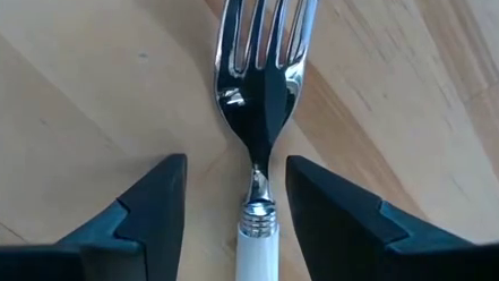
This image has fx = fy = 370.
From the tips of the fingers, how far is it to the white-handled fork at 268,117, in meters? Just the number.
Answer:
0.021
